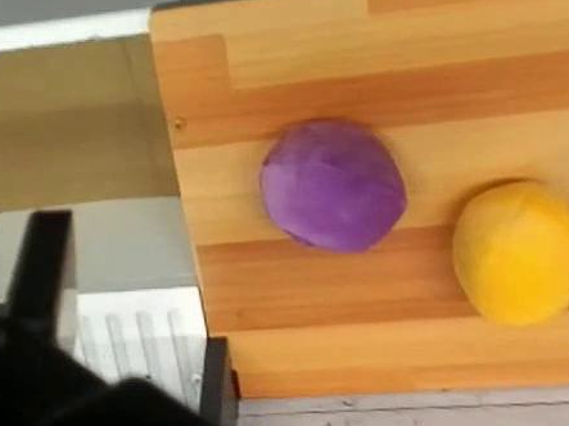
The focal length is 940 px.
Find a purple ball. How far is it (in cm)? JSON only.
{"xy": [329, 177], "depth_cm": 43.2}
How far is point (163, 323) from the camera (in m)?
0.545
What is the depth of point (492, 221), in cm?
45.1
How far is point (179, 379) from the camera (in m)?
0.559
